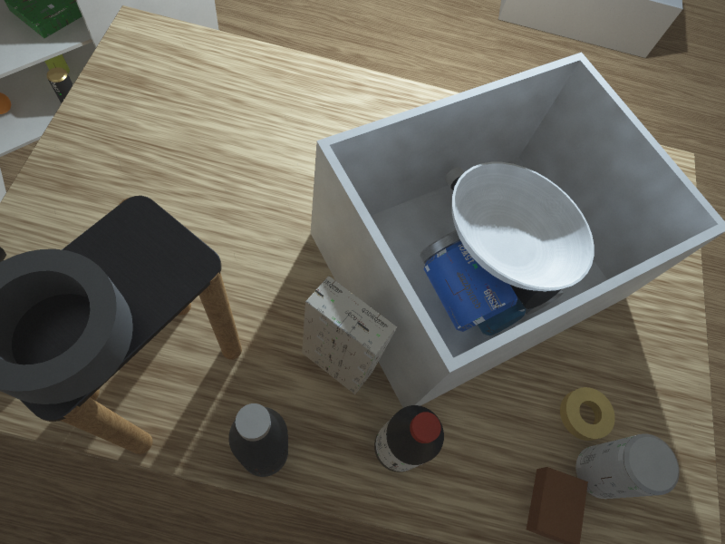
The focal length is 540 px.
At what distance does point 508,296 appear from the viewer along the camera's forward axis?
25.80 inches

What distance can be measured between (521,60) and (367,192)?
1.440 meters

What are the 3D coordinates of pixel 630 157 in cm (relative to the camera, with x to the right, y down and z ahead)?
(35.6, -15.3, 71.4)

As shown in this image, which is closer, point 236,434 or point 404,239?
point 236,434

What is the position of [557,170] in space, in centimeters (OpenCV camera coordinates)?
(30.9, -16.0, 84.8)

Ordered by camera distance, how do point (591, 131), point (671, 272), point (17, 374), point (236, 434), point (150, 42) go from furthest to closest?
point (150, 42) → point (671, 272) → point (591, 131) → point (236, 434) → point (17, 374)

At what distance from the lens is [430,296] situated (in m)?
0.792

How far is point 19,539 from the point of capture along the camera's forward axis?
1.135 meters

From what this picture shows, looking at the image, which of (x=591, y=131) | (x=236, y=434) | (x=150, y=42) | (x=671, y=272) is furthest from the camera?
(x=150, y=42)

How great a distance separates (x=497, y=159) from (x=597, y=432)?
1.454 feet

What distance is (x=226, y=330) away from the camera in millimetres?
615

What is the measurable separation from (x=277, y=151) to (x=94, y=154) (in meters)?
0.279

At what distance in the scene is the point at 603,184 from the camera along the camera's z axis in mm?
775

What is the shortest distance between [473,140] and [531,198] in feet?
0.439

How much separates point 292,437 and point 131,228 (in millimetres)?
338

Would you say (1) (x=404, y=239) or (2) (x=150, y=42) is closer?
(1) (x=404, y=239)

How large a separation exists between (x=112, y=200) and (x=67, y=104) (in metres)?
0.201

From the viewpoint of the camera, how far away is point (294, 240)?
80.7cm

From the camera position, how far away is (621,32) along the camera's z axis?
1932 millimetres

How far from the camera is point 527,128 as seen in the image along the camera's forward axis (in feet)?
2.745

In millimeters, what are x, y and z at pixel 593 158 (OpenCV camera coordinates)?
(332, -164, 773)

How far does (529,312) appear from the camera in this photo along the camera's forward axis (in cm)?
77.6
